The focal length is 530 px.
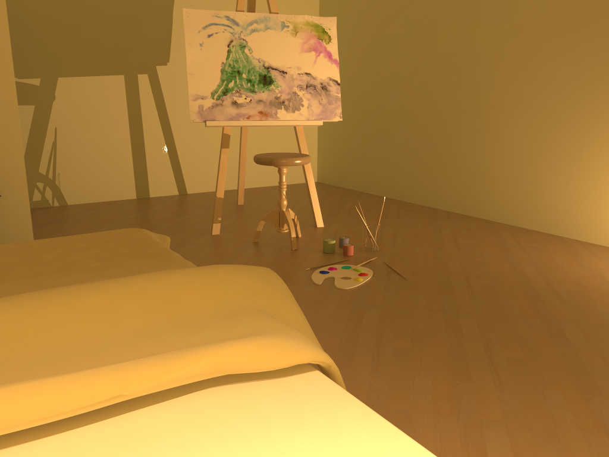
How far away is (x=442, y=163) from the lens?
4319 mm

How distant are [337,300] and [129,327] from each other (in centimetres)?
142

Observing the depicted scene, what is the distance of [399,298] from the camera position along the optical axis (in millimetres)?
2400

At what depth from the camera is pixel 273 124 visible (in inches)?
139

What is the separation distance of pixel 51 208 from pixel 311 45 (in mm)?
2489

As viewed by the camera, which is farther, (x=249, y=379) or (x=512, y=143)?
(x=512, y=143)

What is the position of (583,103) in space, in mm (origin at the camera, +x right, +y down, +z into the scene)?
(1749, -780, 3303)

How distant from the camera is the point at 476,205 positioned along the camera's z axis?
13.4 feet

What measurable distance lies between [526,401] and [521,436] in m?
0.19

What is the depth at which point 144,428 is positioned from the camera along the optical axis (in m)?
0.80

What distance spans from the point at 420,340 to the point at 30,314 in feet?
4.56

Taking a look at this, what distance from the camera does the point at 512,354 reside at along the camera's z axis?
187 centimetres

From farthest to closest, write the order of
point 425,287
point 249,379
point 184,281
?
1. point 425,287
2. point 184,281
3. point 249,379

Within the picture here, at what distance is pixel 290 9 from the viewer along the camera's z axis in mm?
5260

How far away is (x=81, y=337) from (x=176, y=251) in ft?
7.04

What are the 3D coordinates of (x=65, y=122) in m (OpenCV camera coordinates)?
(-1.97, -0.87, 4.34)

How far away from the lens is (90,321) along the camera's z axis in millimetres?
1034

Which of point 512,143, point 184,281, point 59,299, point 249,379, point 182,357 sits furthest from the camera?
point 512,143

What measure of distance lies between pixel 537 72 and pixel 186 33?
7.65 feet

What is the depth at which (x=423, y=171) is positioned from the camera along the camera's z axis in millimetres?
4506

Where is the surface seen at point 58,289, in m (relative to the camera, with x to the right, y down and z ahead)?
(-0.50, 0.12, 1.08)

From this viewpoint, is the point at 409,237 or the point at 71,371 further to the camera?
the point at 409,237

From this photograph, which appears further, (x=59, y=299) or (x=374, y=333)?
(x=374, y=333)
